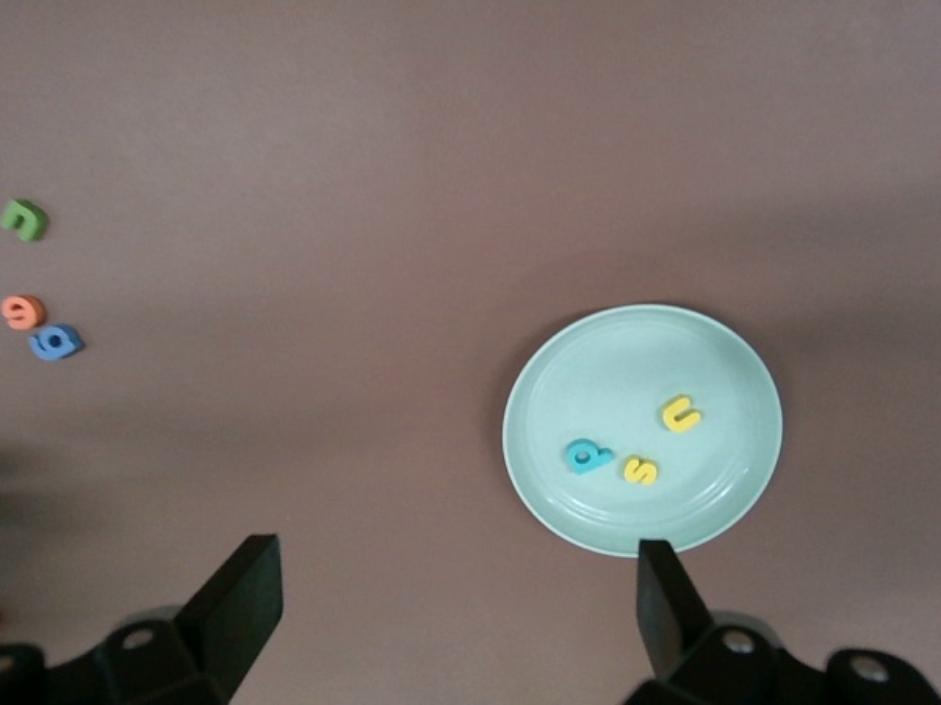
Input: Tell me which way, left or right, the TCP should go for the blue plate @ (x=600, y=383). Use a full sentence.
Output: Relative to my fingers, the blue plate @ (x=600, y=383) is on my right.
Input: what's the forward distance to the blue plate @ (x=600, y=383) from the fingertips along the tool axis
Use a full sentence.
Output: Along the tool axis, the blue plate @ (x=600, y=383) sits beyond the tool tip by 0.281 m.
